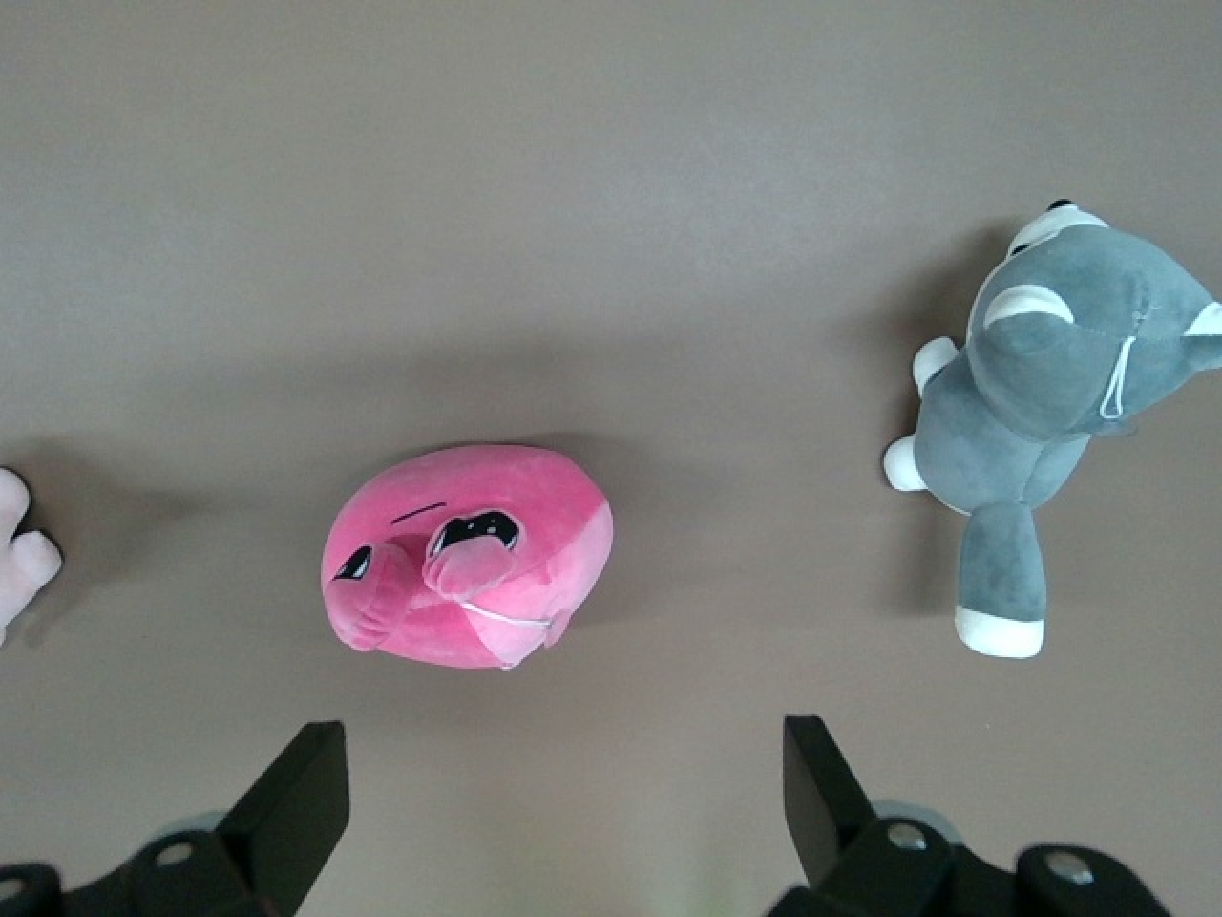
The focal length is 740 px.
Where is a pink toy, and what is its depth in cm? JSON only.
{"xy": [464, 558], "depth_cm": 36.8}
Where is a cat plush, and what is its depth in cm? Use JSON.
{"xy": [1089, 325], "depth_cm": 37.4}
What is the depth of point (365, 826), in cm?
63.0
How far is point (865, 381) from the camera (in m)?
0.530
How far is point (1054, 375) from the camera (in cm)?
38.7
